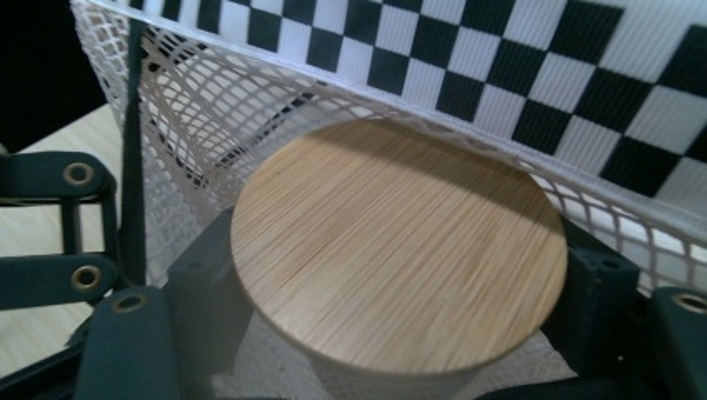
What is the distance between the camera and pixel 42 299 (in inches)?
2.99

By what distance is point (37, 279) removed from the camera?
75 mm

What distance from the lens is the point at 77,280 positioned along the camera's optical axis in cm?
7.9

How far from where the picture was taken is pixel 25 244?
301mm

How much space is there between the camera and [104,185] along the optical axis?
0.276 feet

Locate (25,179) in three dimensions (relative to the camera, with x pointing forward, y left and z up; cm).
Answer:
(7.6, 6.9, 0.4)

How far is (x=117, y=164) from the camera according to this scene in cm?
35.5

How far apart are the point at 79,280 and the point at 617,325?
0.366 feet

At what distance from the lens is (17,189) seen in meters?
0.075

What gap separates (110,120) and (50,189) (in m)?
0.386

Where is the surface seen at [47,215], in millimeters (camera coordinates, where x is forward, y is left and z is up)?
(319, 271, -14)

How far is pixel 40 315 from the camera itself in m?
0.261
